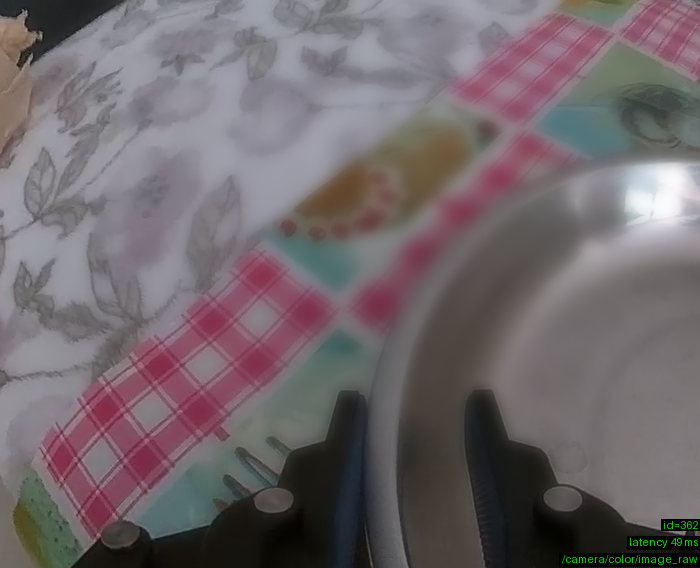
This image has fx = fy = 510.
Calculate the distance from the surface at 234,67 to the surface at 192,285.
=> 155 millimeters
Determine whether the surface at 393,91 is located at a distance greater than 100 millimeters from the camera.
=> Yep
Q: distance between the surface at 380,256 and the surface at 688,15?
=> 318 millimeters
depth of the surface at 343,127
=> 236 millimeters
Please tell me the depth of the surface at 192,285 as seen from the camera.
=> 196 millimeters
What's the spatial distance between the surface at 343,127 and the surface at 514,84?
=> 94 millimeters
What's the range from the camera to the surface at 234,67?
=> 280 millimeters
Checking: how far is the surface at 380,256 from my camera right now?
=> 192 millimeters
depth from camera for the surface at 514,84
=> 240 millimeters
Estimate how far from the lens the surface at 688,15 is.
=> 276 millimeters
